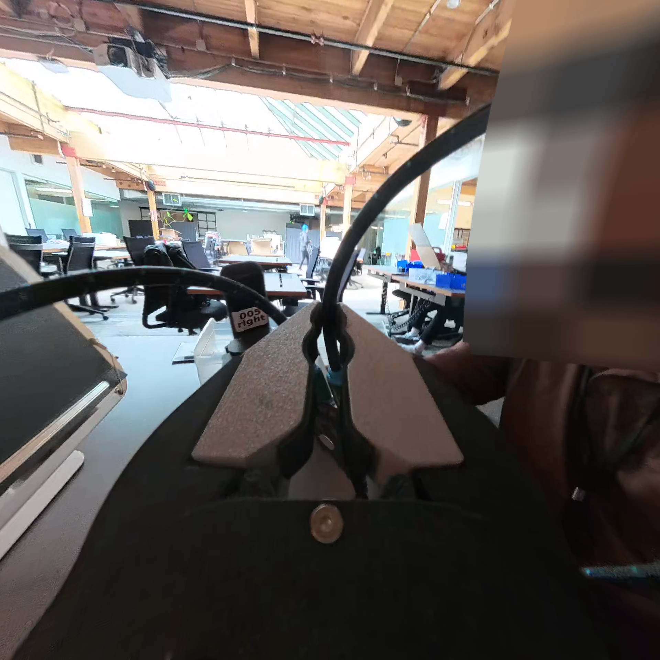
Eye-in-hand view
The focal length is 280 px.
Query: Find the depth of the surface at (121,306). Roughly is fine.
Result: About 4.1 metres.
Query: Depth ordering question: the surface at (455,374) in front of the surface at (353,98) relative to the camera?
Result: Yep.
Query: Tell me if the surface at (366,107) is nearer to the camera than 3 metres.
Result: Nope.
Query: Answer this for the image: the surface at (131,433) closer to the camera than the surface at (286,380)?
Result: Nope.
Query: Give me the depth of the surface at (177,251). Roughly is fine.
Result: About 2.1 metres.
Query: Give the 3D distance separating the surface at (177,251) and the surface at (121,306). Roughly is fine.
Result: About 2.8 metres.
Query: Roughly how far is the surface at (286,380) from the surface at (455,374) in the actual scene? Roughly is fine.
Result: About 0.4 metres.
